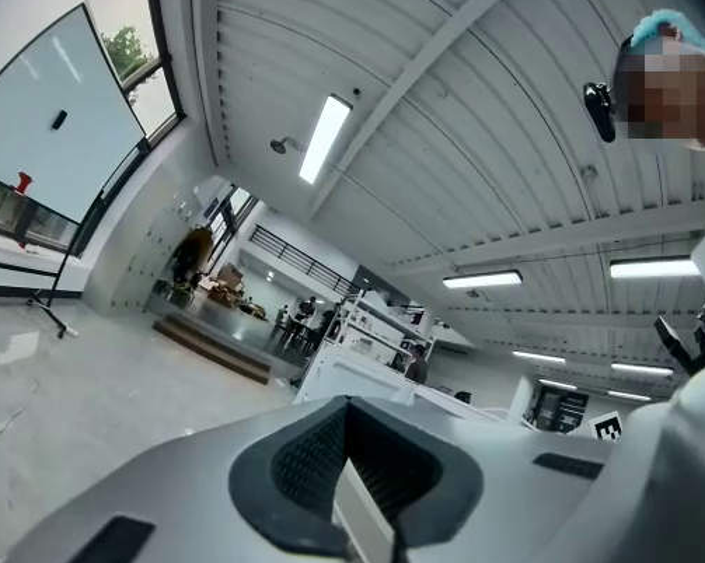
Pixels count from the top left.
**Question:** Is pixel (x=262, y=279) less than 10 meters out from the lens?
**Answer:** yes

**Question:** Compute the depth of pixel (x=302, y=213) in camera coordinates. Give it in m.
**Answer:** 3.65 meters

**Question:** Report the depth difference of pixel (x=386, y=335) with respect to pixel (x=416, y=212). Give it in m.
**Answer:** 1.30 meters

**Question:** How far is pixel (x=231, y=116) from me, looking through this camera (m)?
**Answer:** 2.19 meters

**Question:** What depth would a depth sensor at the camera report for pixel (x=247, y=121) (m)?
**Answer:** 2.21 meters

**Question:** I'm checking: pixel (x=460, y=241) further than 2 meters from the camera?
**Answer:** yes

**Question:** How far is pixel (x=302, y=213) from pixel (x=231, y=116) (m)?
**Answer:** 1.89 meters

**Question:** Estimate the distance that separates pixel (x=262, y=279) and pixel (x=247, y=121). Give it in m.
**Answer:** 3.77 meters

